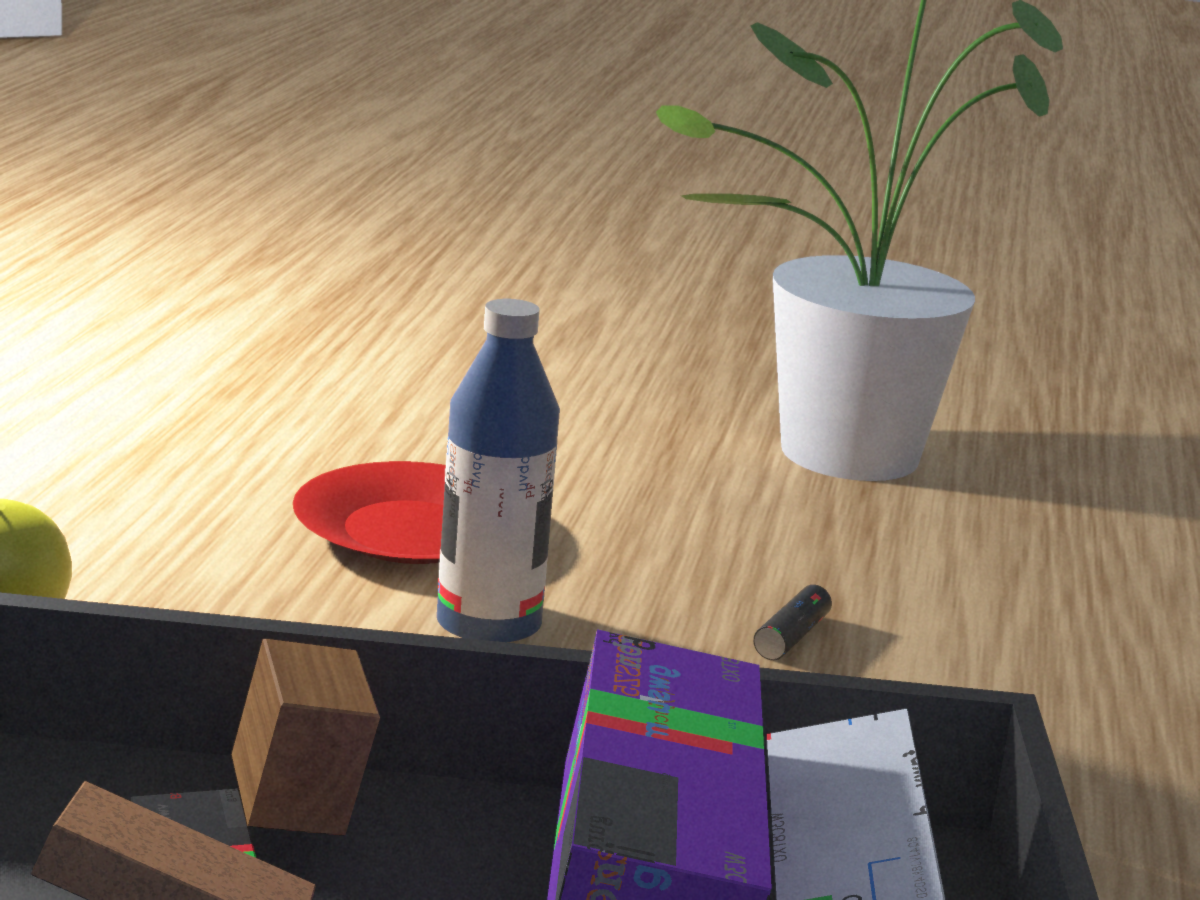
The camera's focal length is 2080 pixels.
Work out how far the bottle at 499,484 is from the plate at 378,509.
0.206 m
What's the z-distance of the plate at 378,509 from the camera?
1.335 m
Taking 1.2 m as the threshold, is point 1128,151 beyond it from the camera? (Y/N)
Y
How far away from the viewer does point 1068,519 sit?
1.430 m
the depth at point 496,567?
1.168 m
